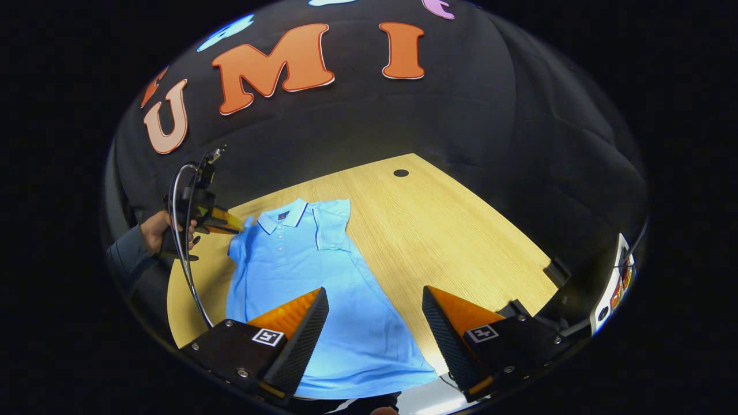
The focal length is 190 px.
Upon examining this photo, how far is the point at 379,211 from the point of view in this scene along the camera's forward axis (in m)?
0.483

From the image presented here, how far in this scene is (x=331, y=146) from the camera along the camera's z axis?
582mm

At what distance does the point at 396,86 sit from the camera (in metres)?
0.461

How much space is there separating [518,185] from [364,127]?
794mm

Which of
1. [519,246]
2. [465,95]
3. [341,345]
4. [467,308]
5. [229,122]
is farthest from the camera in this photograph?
[465,95]

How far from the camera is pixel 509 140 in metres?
0.628

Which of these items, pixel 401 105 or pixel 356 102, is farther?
pixel 401 105

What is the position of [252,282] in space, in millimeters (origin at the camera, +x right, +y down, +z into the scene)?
(-266, 181, 330)

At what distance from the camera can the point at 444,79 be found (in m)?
0.456

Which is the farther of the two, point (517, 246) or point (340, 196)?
point (340, 196)

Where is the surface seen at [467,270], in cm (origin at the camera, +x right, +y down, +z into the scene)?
(19.4, 13.0, 31.2)

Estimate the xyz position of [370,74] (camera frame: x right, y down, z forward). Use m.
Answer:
(0.002, -0.470, 0.404)

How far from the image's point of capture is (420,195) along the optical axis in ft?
1.692

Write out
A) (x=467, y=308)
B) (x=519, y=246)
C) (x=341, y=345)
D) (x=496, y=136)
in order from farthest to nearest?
(x=496, y=136)
(x=519, y=246)
(x=341, y=345)
(x=467, y=308)

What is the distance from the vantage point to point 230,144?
420 mm

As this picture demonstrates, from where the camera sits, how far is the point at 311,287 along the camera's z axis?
1.066ft

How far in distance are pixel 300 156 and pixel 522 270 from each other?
72.5 cm

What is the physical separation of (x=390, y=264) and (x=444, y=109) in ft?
2.172

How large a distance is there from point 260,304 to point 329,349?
0.583ft

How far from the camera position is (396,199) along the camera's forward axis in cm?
51.2

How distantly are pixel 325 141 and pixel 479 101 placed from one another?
651mm

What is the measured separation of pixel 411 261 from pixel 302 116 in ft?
1.741

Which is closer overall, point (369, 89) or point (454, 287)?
point (454, 287)
